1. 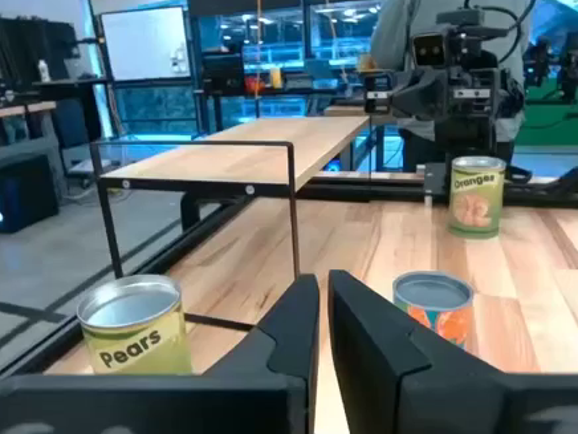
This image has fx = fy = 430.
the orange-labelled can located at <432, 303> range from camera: 0.35 metres
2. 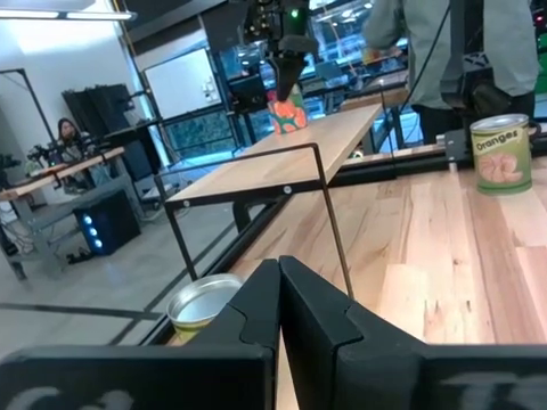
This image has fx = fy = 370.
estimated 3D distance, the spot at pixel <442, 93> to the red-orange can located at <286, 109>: 0.28 metres
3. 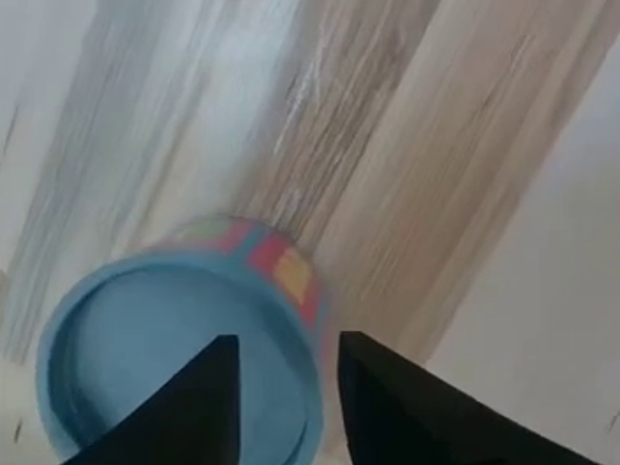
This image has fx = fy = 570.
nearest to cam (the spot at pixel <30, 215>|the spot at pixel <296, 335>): the spot at pixel <296, 335>
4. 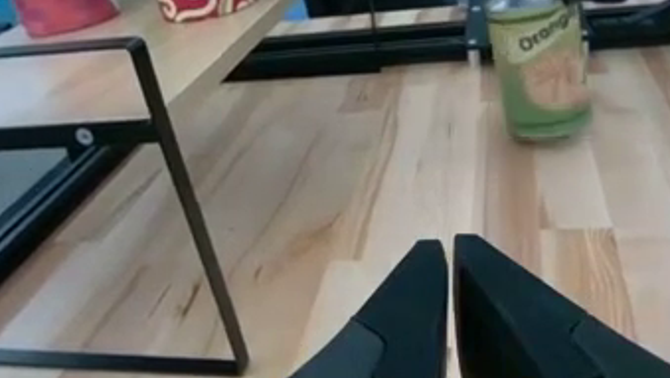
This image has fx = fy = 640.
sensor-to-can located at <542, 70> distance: 0.45 metres
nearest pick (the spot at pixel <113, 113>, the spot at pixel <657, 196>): the spot at pixel <113, 113>
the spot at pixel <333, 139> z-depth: 0.55 metres
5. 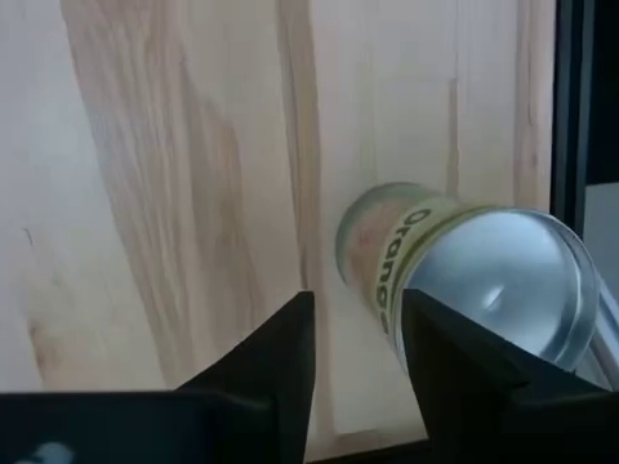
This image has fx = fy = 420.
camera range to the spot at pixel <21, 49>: 0.17 metres
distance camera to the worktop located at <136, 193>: 0.19 metres
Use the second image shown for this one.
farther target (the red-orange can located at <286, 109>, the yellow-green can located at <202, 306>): the red-orange can
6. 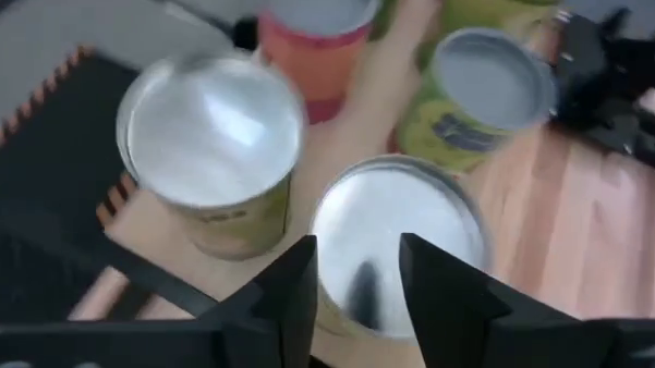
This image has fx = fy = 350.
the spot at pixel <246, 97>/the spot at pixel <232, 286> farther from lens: the spot at pixel <232, 286>
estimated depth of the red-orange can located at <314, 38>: 0.24 metres
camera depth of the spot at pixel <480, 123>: 0.23 metres
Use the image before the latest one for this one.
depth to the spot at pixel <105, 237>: 0.19 metres
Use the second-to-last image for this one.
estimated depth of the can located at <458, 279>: 0.12 metres
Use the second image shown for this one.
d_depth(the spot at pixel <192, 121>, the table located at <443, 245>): 3.79 metres
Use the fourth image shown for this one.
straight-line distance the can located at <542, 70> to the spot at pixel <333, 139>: 0.19 metres
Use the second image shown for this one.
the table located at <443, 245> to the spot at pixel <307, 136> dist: 0.24 metres
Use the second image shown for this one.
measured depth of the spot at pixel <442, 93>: 0.67 metres
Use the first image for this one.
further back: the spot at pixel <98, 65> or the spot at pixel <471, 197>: the spot at pixel <98, 65>
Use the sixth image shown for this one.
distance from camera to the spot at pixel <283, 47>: 0.26 metres
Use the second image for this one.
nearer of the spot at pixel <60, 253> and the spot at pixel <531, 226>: the spot at pixel <531, 226>
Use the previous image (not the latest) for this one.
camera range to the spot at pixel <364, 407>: 0.23 metres
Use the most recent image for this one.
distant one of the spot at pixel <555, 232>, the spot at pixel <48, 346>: the spot at pixel <555, 232>
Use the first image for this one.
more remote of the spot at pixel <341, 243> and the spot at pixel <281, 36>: the spot at pixel <281, 36>
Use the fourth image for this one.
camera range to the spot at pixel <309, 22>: 0.79 metres
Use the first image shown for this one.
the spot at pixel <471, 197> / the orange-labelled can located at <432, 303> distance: 0.28 metres
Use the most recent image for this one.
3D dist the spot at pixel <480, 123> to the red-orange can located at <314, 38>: 0.12 metres
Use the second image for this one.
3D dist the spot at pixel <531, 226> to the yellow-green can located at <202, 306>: 0.40 metres
